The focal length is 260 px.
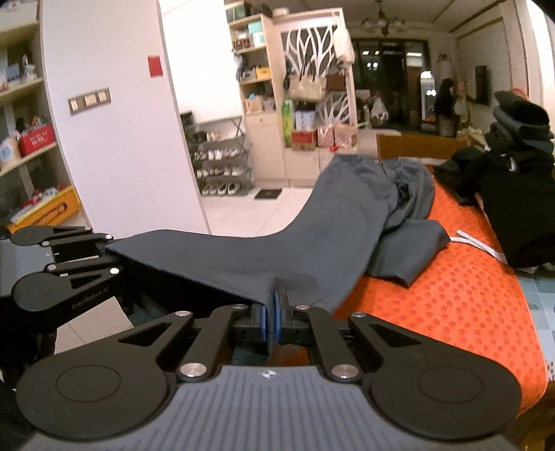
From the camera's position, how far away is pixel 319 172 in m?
2.77

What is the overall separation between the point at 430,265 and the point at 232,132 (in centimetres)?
288.4

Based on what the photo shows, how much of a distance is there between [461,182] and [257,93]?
2670 millimetres

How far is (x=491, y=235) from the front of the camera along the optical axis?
1.574 ft

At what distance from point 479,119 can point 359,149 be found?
8.645 ft

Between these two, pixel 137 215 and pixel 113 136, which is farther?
pixel 137 215

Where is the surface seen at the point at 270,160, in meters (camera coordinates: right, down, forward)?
(-0.013, -0.863, 2.966)

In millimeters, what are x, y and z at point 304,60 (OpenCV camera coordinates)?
(359, -1932, 2415)

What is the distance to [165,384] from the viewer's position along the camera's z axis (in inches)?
1.93

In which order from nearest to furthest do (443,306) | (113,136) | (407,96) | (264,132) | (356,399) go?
(356,399) < (443,306) < (113,136) < (264,132) < (407,96)

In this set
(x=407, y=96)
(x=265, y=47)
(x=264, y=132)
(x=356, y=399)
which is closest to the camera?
(x=356, y=399)

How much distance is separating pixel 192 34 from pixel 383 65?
141.43 inches

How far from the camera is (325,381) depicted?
0.05 meters

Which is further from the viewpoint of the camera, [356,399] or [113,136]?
[113,136]

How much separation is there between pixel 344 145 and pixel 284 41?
4.600ft

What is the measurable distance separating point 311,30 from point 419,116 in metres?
3.19

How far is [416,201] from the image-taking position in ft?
1.95

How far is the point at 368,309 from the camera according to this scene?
39.6cm

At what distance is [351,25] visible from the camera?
319.7 centimetres

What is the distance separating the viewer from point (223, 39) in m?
2.31

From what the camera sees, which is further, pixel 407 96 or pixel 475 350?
pixel 407 96

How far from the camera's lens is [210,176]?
10.593ft

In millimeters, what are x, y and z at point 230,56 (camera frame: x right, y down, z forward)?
(-470, -2005, 2412)
